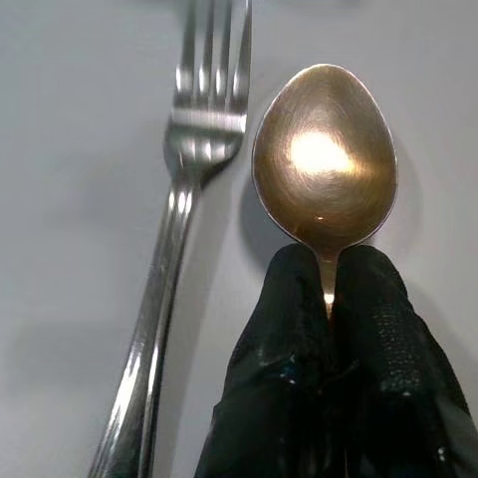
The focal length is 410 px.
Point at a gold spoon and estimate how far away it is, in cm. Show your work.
Location: (324, 159)
Opposite edges: (272, 217), (393, 142)
Size in the image = sqrt((393 - 272)**2 + (217 - 142)**2) = 142 px
True size ~ 4.2 cm
Distance = focal length * true size / size in the image = 410 * 4.2 / 142 = 12.1 cm
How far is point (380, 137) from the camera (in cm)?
11.6
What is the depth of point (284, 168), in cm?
11.1
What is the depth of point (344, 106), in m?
0.12
